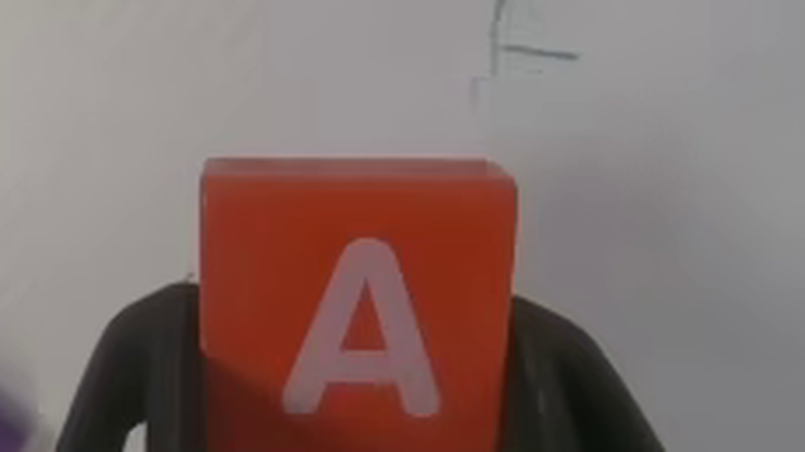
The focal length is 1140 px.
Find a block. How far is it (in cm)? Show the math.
Pixel: (351, 247)
Opposite edges: (203, 312), (504, 316)
Size in pixels = sqrt((504 - 203)^2 + (316 - 312)^2) = 301 px
True size ≈ 3.0 cm
Distance from the camera = focal length * true size / size in pixels = 1140 * 3.0 / 301 = 11.4 cm
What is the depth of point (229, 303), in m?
0.11
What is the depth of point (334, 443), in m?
0.12
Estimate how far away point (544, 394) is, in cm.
10.9
